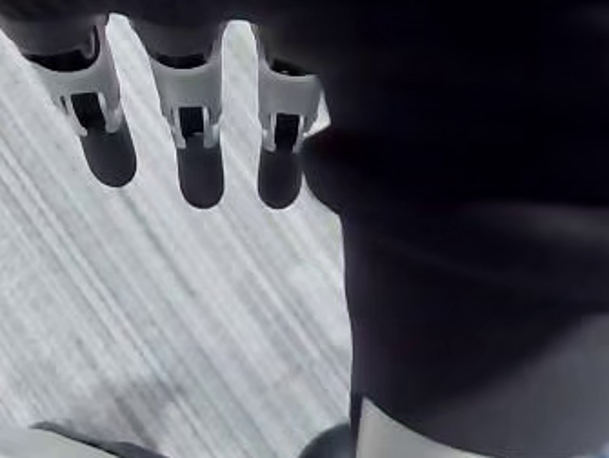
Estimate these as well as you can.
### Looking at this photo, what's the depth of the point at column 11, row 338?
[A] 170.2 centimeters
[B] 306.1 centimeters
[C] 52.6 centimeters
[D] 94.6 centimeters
C

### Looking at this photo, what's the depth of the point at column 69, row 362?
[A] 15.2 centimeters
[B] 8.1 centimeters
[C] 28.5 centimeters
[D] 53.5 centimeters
D

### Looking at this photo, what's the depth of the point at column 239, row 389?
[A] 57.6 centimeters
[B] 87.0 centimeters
A

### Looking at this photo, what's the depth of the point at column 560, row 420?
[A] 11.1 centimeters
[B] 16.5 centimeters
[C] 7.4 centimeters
C

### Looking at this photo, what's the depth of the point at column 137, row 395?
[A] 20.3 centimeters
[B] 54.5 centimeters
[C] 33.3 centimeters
B

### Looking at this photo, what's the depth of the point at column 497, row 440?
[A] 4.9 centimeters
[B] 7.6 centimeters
B

